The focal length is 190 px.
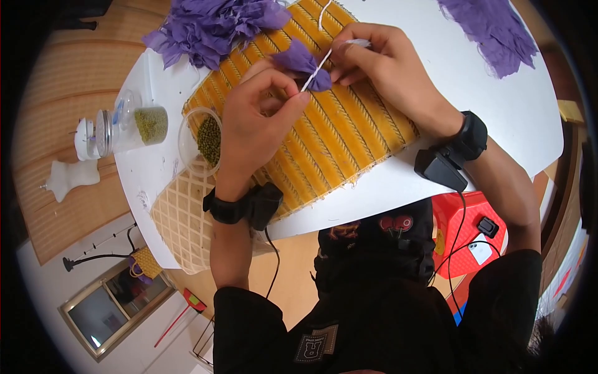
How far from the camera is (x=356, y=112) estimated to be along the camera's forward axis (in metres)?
0.207

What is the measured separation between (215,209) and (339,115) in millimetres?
185

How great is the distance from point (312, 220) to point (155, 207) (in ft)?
1.363

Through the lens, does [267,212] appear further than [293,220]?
No

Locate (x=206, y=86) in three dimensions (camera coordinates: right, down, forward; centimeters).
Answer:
(-15.4, -16.0, 25.0)

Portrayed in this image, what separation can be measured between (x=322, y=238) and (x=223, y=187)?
334 mm

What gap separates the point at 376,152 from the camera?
21.3 centimetres

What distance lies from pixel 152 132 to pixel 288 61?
29.0 cm

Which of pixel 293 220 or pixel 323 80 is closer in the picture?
pixel 323 80

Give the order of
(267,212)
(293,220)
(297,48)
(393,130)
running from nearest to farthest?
(297,48) < (393,130) < (267,212) < (293,220)

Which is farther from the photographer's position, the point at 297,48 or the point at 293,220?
the point at 293,220

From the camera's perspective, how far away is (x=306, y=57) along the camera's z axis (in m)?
0.153

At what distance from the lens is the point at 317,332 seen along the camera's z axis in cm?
22.5

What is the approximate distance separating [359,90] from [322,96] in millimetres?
45

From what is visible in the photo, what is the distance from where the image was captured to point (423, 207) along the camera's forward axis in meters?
0.360

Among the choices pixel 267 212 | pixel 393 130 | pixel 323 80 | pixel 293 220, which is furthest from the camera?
pixel 293 220

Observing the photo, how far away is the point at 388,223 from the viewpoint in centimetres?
39.0

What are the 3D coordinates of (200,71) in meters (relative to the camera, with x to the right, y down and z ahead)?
(-0.170, -0.190, 0.244)

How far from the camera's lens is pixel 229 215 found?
21.2cm

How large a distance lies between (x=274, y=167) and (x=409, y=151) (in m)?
0.176

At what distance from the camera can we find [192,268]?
41.1 cm

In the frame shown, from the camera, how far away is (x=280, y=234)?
0.948 feet

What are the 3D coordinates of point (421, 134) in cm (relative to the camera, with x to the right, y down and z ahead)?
(14.4, -6.1, 19.1)
